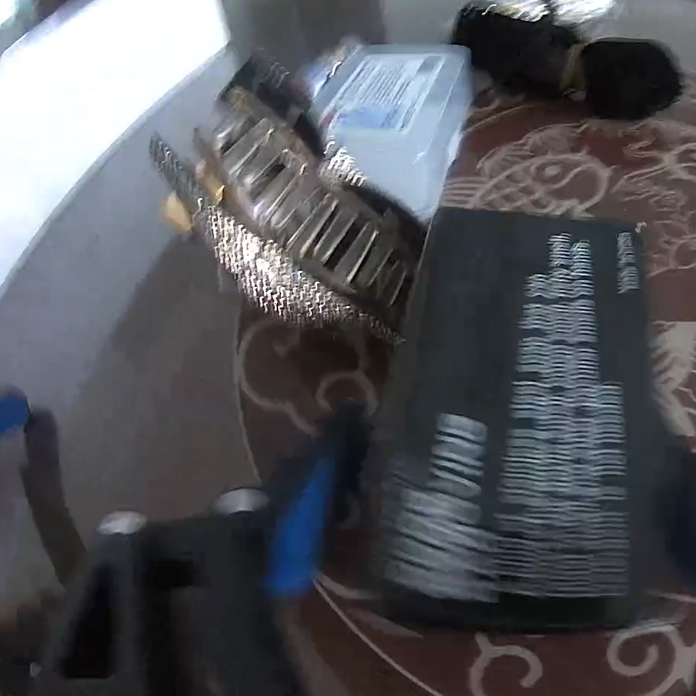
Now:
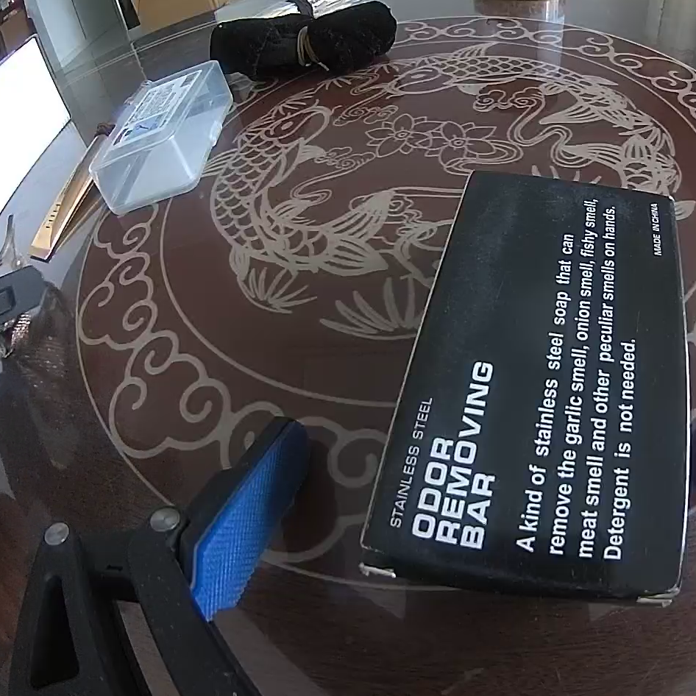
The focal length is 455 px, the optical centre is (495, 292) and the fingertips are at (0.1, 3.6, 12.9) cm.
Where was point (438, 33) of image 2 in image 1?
out of view
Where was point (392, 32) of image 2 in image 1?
[677, 90]
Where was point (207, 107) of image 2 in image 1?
[454, 112]
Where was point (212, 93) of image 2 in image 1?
[461, 93]
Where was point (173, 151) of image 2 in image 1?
[419, 166]
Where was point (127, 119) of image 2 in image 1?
[338, 92]
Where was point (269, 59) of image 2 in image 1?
[533, 73]
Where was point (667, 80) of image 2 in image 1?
out of view
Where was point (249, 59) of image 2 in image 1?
[505, 63]
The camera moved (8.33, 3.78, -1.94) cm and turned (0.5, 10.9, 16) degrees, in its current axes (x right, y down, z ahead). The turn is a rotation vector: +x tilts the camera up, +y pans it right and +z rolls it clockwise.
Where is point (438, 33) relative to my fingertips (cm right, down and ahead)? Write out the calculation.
Match in image 1: out of view, so can't triangulate
Depth ≈ 27.6 cm
Right of the camera ≈ -3.9 cm
Down from the camera ≈ -17.9 cm
From the fingertips = (right, down, depth) − fingertips = (-3.9, -17.9, 27.6) − (0.1, 3.6, 12.9) = (-4.0, -21.5, 14.7) cm
Between the fingers? no
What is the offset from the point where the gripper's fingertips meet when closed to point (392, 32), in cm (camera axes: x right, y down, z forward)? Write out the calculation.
Match in image 1: (677, 90)
Lens distortion: too large to triangulate
Depth ≈ 23.0 cm
Right of the camera ≈ -6.0 cm
Down from the camera ≈ -15.2 cm
From the fingertips = (right, down, depth) − fingertips = (-6.0, -15.2, 23.0) − (0.1, 3.6, 12.9) = (-6.1, -18.8, 10.1) cm
Between the fingers? no
